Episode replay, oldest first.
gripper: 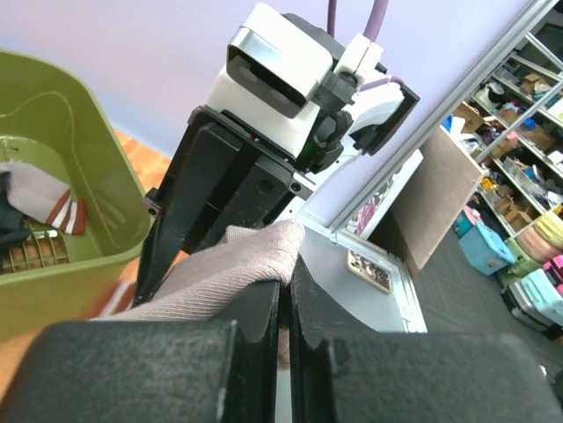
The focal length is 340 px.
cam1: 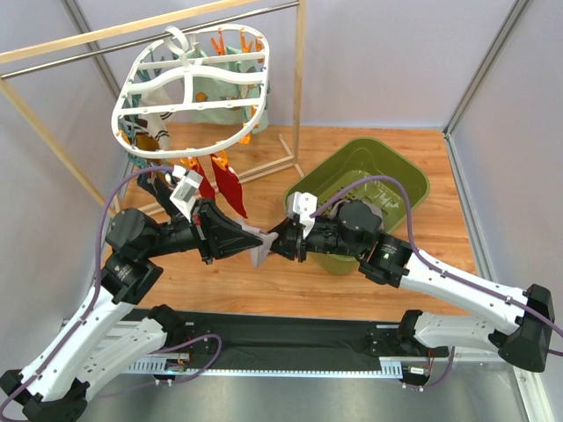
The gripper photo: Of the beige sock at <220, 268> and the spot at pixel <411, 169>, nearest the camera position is the beige sock at <220, 268>.
